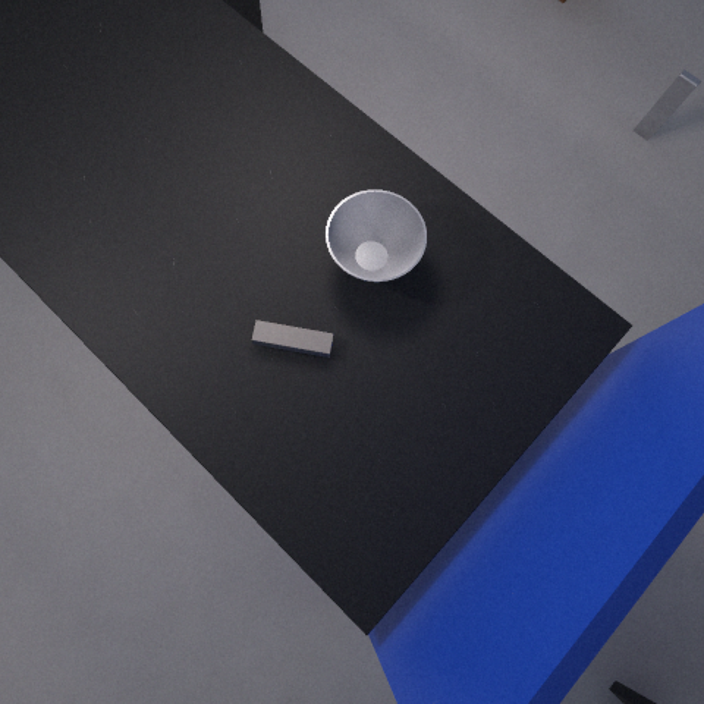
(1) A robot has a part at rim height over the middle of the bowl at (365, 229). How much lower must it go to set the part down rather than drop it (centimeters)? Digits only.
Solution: 10
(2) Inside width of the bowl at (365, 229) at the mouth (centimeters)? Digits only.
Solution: 19
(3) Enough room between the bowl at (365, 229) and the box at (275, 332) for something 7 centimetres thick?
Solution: yes
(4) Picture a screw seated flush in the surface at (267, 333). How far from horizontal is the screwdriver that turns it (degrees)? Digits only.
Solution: 89
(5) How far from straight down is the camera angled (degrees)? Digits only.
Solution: 16
